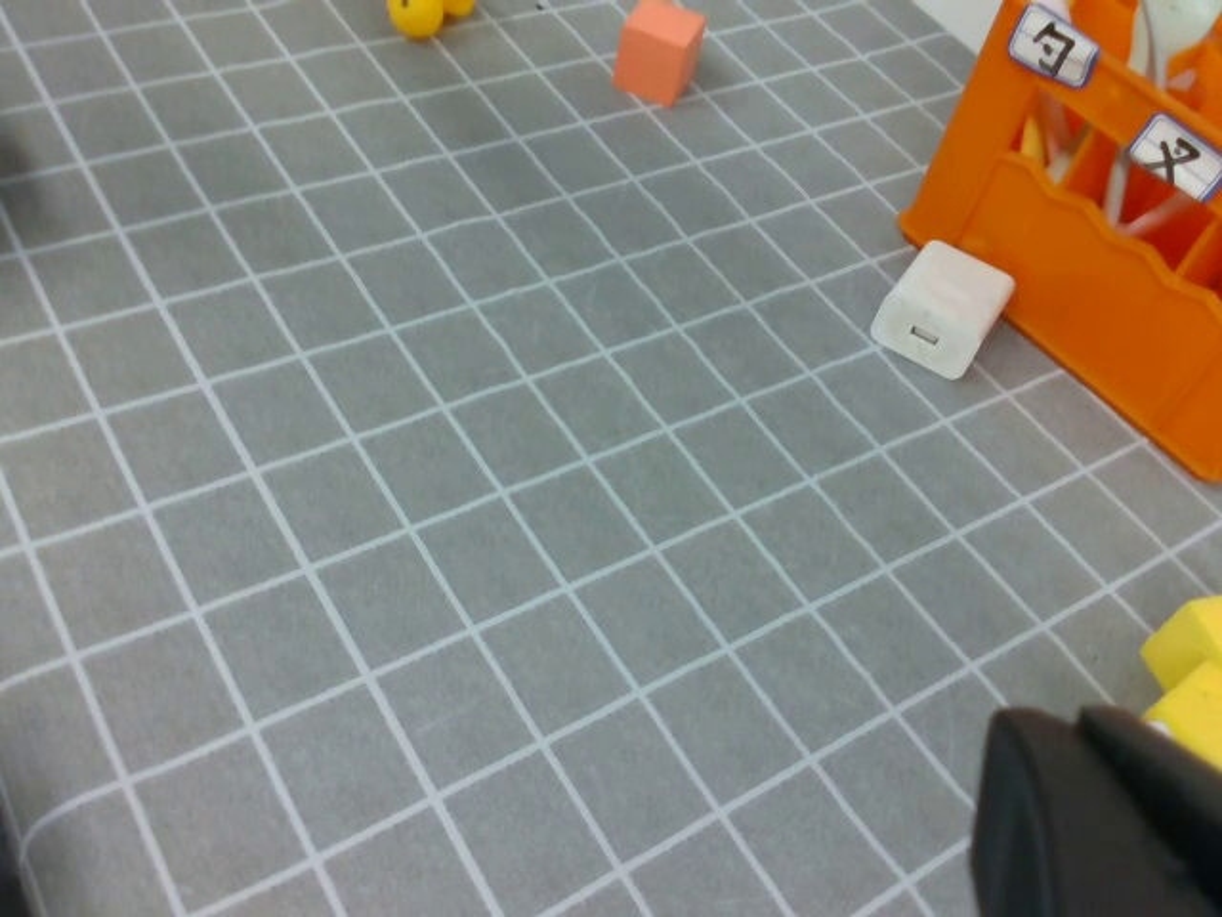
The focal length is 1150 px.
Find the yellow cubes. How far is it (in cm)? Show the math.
Pixel: (1192, 650)
Opposite edges: (1175, 613), (1198, 666)
Span in pixels = sqrt((1198 - 1175)^2 + (666 - 613)^2) = 58 px
Actual span: about 2.0 cm
Depth = focal length * actual span / span in pixels = 1150 * 2.0 / 58 = 39.7 cm
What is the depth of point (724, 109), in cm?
63.6
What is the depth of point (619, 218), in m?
0.57
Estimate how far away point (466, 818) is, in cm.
37.4
